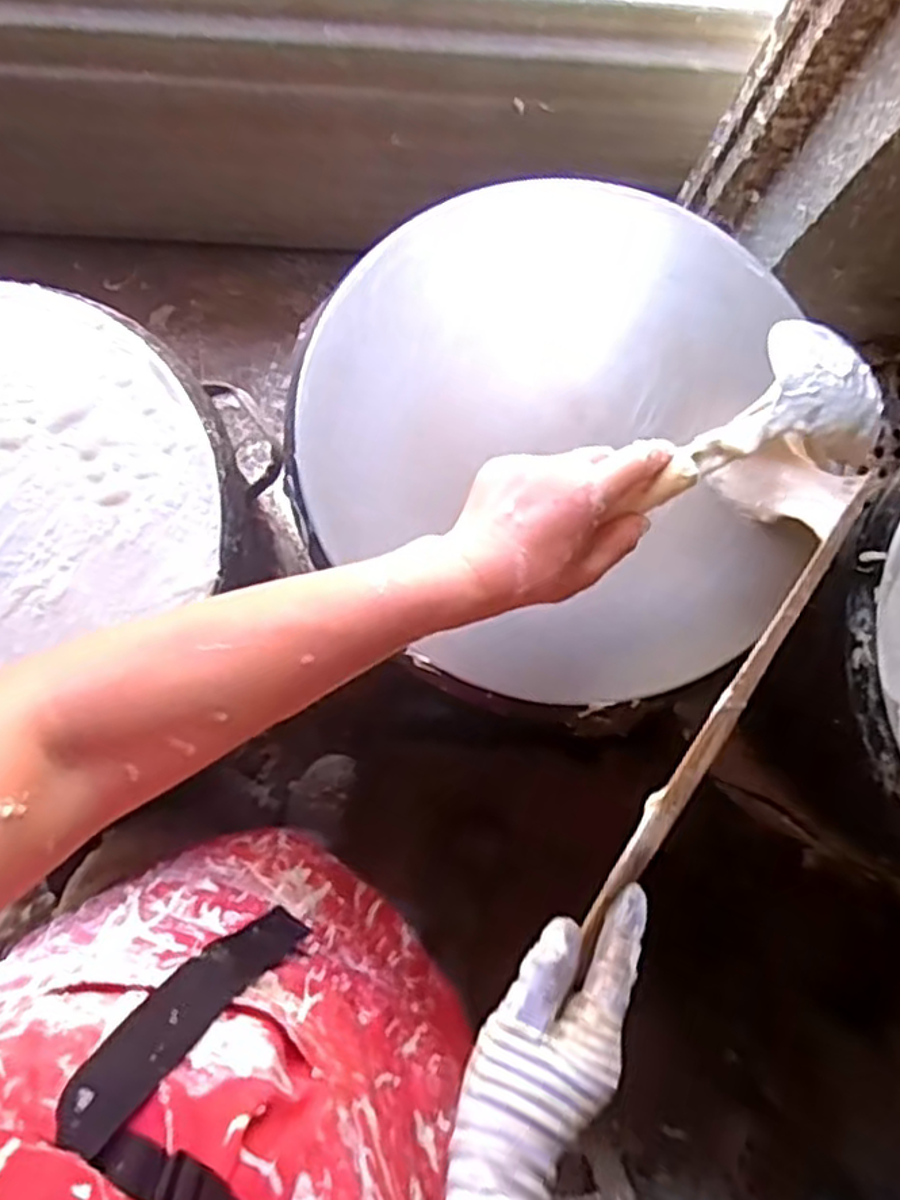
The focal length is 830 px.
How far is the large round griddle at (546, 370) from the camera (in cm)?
57.5
